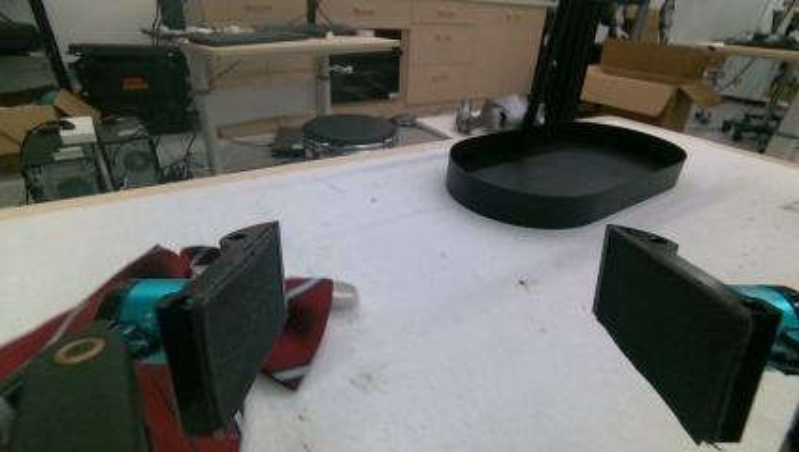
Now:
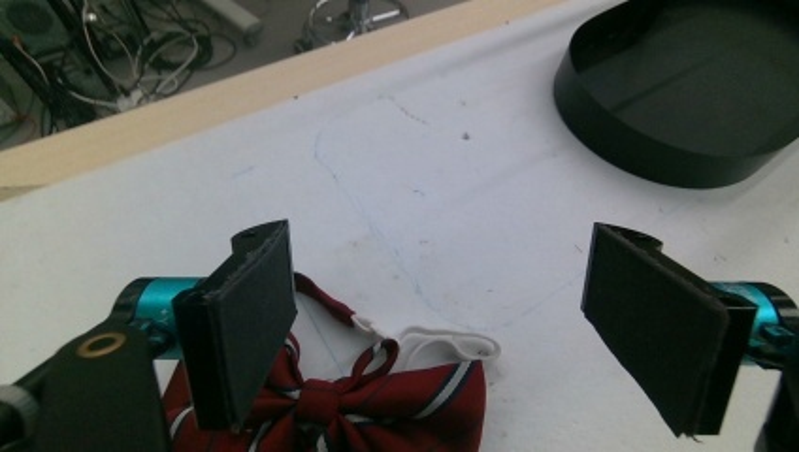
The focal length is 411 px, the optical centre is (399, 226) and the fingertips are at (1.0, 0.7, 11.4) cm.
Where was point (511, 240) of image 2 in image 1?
[392, 249]
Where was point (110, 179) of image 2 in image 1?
[97, 209]
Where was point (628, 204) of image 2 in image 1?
[490, 234]
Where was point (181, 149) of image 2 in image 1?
[158, 197]
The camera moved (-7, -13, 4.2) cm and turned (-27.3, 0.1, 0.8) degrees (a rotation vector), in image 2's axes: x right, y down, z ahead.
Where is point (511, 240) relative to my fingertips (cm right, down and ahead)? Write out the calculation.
In image 1: (392, 249)
Lens distortion: small
With the camera's turn undone = (392, 249) rotated by (27.3, -0.1, -0.8) degrees = (389, 42)
Disparity in y = 42 − 240 = -198 px
Pixels from centre = 42 − 226 = -184 px
Depth = (focal length × move down − pixels from centre × move ahead) ÷ disparity = (411 × (-13) − (-184) × 4.2) ÷ (-198) = (-5343 − (-772.8)) ÷ (-198) = -4570.2 ÷ (-198) = 23.1 cm
Right of the camera = (x − centre x) × depth ÷ focal length = (511 − 399) × 23.1 ÷ 411 = 6.3 cm
Down from the camera = (y − centre y) × depth ÷ focal length = (240 − 226) × 23.1 ÷ 411 = 0.8 cm
From the fingertips = (right, down, depth) − fingertips = (6.3, 0.8, 23.1) − (1.0, 0.7, 11.4) = (5.3, 0.1, 11.7) cm
Between the fingers? no
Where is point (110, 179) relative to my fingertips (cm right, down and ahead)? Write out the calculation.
In image 1: (97, 209)
Lens distortion: small
With the camera's turn undone = (97, 209) rotated by (27.3, -0.1, -0.8) degrees = (50, -3)
Disparity in y = -3 − 179 = -182 px
Pixels from centre = -3 − 226 = -229 px
Depth = (focal length × move down − pixels from centre × move ahead) ÷ disparity = (411 × (-13) − (-229) × 4.2) ÷ (-182) = (-5343 − (-961.8)) ÷ (-182) = -4381.2 ÷ (-182) = 24.1 cm
Right of the camera ≈ -17.2 cm
Down from the camera ≈ -2.7 cm
From the fingertips = (right, down, depth) − fingertips = (-17.2, -2.7, 24.1) − (1.0, 0.7, 11.4) = (-18.2, -3.4, 12.7) cm
Between the fingers? no
